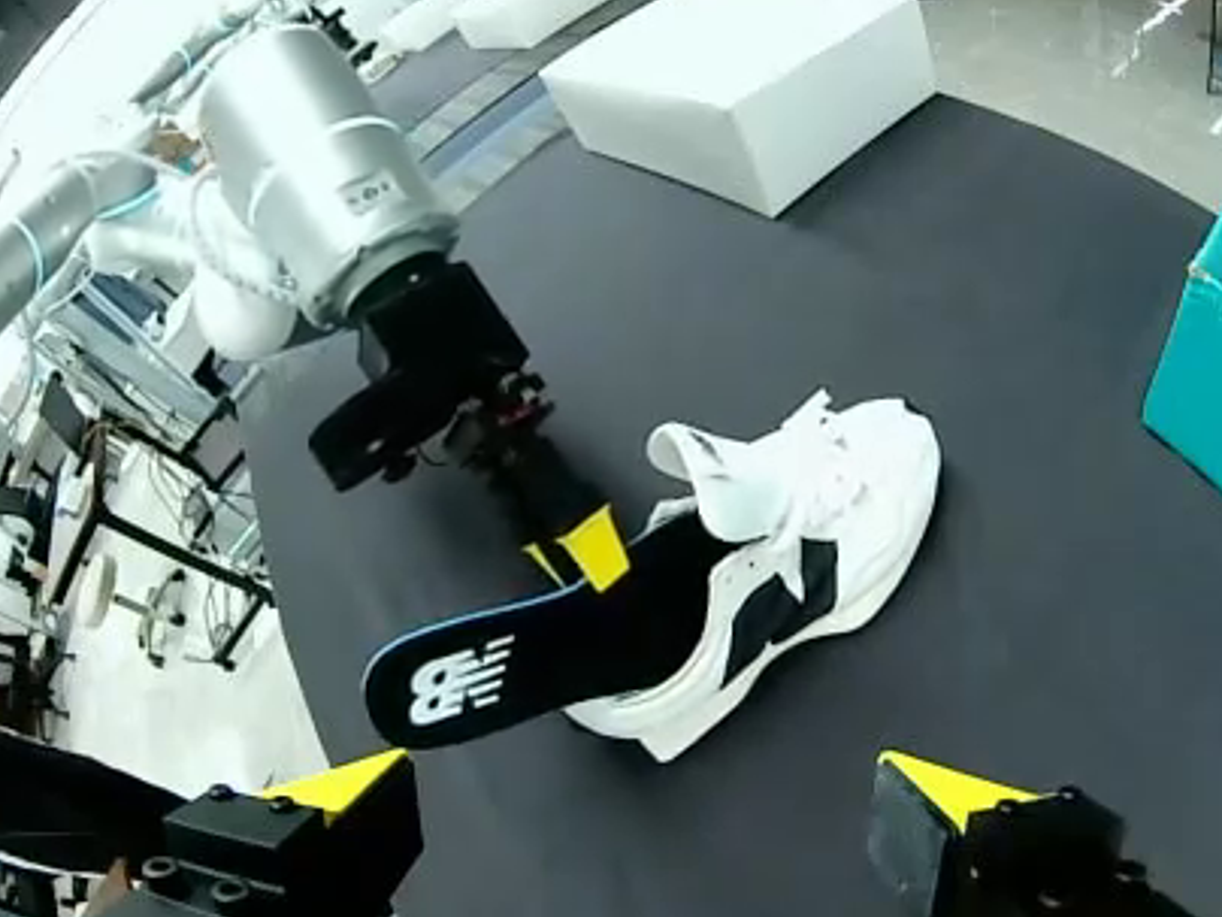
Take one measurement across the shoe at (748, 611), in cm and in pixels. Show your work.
Physical span: about 21.1 cm
Opposite edges: (713, 727), (815, 398)
Span in pixels = sqrt((815 - 713)^2 + (727 - 398)^2) = 344 px
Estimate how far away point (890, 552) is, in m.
0.371
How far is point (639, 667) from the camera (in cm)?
35.2
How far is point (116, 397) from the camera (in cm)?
160.1
